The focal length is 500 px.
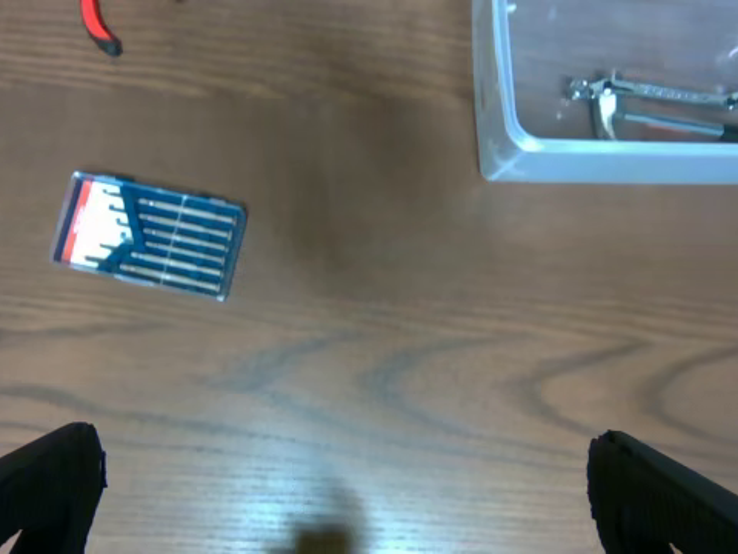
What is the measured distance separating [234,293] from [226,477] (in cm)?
13.1

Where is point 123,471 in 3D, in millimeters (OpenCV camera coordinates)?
(-172, 136, 341)

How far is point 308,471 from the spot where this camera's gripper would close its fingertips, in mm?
279

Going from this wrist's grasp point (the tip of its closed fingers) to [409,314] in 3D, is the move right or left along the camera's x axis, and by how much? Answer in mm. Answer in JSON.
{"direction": "right", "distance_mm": 35}

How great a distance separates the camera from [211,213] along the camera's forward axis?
369 millimetres

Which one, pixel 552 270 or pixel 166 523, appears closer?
pixel 166 523

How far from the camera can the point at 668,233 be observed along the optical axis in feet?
1.309

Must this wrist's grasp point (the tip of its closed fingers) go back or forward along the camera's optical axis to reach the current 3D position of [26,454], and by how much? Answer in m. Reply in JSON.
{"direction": "back", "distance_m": 0.020}

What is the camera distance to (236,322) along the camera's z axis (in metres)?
0.362

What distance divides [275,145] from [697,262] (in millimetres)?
340

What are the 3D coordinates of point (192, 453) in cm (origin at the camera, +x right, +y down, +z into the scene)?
(-12.4, 12.4, 34.7)

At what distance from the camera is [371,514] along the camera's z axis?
1.150ft

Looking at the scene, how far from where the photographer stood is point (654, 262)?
394 millimetres

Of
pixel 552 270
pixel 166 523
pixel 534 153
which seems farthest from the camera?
pixel 552 270

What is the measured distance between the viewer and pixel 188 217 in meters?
0.367

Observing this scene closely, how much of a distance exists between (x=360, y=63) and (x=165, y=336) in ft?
0.851

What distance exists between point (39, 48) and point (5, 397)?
0.883ft

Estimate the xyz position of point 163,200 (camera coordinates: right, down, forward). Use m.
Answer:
(-0.154, -0.057, 0.367)

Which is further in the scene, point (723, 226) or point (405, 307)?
point (723, 226)

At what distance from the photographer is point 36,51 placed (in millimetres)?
380

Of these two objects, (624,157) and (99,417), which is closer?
(624,157)

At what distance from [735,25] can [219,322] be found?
48.9 cm

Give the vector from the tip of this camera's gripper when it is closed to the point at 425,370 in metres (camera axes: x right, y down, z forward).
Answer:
(0.046, 0.034, 0.273)

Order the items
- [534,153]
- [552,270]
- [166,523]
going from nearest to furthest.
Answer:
1. [534,153]
2. [166,523]
3. [552,270]

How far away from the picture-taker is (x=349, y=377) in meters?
0.363

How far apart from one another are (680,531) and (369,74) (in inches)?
15.14

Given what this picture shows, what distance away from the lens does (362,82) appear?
397 millimetres
